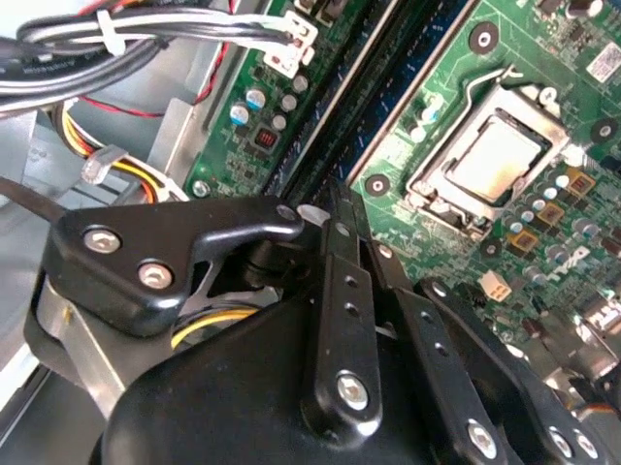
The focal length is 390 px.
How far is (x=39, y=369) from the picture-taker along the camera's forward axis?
155 mm

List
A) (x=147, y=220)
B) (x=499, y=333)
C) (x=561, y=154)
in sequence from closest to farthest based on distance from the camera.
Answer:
(x=147, y=220)
(x=561, y=154)
(x=499, y=333)

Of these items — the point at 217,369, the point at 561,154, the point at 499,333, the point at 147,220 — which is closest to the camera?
the point at 217,369

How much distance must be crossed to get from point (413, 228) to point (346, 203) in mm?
67

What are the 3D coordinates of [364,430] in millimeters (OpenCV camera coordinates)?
(9, 33, 62)

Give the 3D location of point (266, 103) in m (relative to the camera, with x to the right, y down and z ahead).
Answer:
(-0.018, -0.053, 0.161)

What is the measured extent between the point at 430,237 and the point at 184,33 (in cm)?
15.1

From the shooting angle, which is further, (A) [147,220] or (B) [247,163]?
(B) [247,163]

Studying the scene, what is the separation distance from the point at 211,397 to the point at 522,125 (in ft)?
0.565

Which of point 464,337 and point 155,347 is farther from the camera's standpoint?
point 464,337

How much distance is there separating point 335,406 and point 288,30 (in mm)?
117

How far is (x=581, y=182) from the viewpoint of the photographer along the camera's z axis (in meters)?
0.187

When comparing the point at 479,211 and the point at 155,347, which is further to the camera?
the point at 479,211

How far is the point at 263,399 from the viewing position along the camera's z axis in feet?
0.210

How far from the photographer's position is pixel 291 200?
0.184 metres

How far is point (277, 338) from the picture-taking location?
0.255 feet

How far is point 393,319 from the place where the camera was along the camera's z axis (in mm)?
98

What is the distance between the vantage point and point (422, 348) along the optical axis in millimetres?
83

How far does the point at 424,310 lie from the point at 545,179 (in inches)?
5.02

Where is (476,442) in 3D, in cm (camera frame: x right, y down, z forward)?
(2.9, 3.6, 6.5)

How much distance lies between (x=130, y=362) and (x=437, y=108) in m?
0.155

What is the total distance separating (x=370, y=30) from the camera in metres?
0.133

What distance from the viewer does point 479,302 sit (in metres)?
0.223
